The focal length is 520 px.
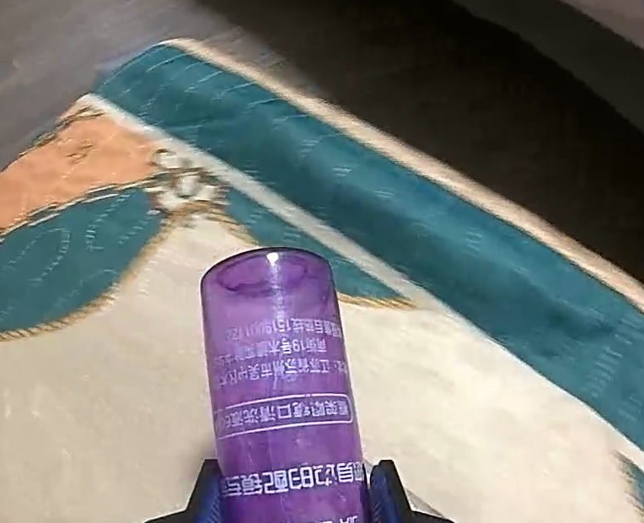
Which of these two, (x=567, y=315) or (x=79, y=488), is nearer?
(x=79, y=488)

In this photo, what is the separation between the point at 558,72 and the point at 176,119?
622 millimetres

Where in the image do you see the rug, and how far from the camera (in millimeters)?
[54,434], 165 millimeters

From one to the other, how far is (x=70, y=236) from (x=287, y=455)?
0.166m

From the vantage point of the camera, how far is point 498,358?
18.5cm

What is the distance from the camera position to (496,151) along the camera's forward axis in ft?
1.863

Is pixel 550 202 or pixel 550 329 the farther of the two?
pixel 550 202

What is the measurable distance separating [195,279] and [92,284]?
0.045 m

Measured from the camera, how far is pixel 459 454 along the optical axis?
0.167 m

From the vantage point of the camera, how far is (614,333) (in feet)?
0.614

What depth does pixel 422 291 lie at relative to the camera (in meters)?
0.198

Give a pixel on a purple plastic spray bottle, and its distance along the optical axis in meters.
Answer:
(290, 443), 0.095 meters

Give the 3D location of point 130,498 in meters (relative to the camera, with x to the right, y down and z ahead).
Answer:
(-0.065, 0.079, 0.154)

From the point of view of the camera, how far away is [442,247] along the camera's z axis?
0.201 meters

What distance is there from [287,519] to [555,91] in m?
0.700

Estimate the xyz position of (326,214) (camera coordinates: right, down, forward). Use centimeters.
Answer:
(0.2, -1.9, 21.3)

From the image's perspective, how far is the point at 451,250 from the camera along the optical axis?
0.200 meters

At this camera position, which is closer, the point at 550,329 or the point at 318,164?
the point at 550,329

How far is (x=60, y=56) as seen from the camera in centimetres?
68.4
